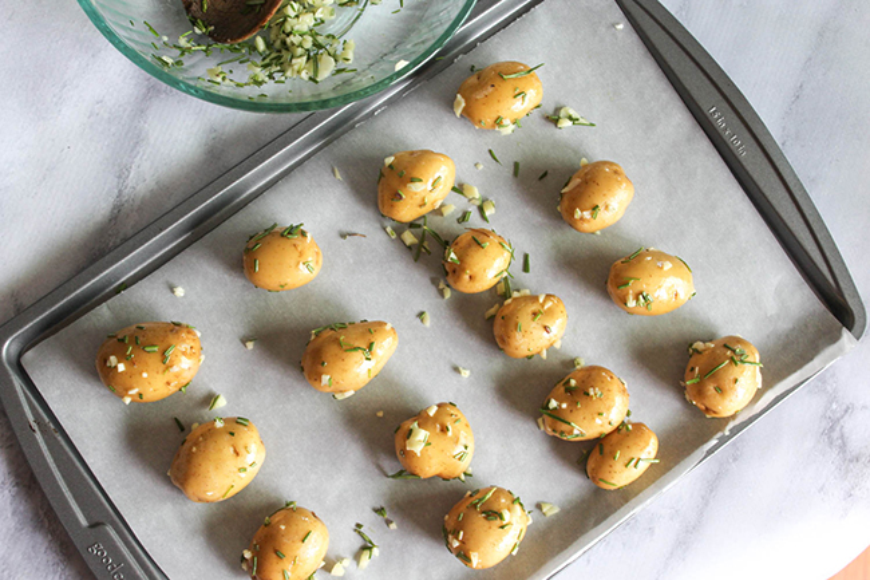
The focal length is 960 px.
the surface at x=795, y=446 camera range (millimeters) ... 546
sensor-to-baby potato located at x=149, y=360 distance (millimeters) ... 487
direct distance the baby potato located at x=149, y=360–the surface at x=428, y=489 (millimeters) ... 161
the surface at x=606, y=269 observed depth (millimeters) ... 526
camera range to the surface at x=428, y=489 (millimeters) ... 517
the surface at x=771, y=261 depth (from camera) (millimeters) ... 528
